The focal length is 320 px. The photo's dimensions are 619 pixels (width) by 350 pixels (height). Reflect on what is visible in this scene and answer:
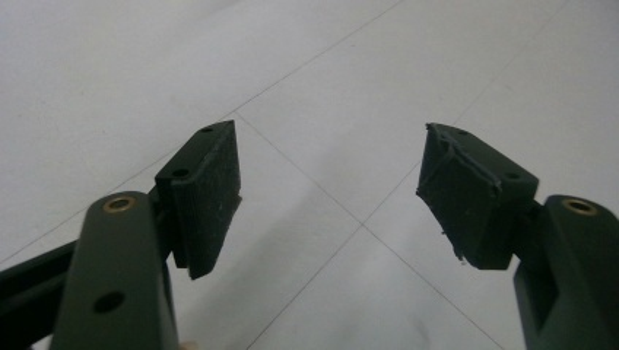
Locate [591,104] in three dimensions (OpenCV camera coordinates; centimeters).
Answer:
(18.8, -4.7, 20.8)

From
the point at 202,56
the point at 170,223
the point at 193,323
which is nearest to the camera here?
the point at 170,223

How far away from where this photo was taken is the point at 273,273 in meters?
0.134

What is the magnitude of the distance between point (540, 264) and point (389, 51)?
0.177 m

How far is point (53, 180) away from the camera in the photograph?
5.67 inches

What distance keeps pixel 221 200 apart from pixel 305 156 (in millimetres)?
75

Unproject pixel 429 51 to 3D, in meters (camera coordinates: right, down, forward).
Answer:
(0.084, -0.084, 0.216)

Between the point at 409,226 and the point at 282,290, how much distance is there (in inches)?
2.61

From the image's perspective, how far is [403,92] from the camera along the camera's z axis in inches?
7.61

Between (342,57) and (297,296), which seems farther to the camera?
(342,57)

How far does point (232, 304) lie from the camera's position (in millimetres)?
126

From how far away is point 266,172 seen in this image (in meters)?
0.158

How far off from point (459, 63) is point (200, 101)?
0.170 m

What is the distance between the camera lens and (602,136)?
19.4cm

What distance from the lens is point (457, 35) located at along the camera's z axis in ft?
0.750

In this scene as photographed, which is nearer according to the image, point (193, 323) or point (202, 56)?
point (193, 323)

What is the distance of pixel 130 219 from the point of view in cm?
7.1

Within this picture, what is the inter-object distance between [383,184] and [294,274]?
0.208ft

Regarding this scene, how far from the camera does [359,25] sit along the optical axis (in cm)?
22.3

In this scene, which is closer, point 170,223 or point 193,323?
point 170,223

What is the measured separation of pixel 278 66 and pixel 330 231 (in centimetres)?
10.9

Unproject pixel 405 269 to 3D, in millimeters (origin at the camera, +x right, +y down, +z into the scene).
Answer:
(43, 42, 140)

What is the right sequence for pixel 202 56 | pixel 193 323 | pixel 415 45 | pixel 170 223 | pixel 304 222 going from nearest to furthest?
pixel 170 223, pixel 193 323, pixel 304 222, pixel 202 56, pixel 415 45
